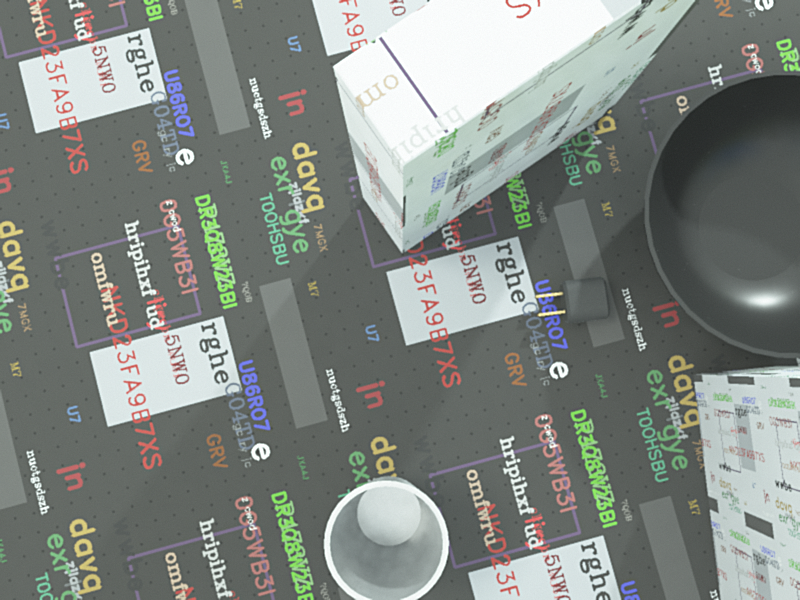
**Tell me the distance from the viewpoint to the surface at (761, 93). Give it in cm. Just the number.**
58.7

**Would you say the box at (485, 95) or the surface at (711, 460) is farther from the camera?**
surface at (711, 460)

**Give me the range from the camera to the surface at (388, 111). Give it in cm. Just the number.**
35.1

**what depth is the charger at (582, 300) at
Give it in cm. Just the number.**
60.1

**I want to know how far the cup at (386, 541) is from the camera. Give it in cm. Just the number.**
60.6

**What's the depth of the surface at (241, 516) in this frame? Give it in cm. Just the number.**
61.1

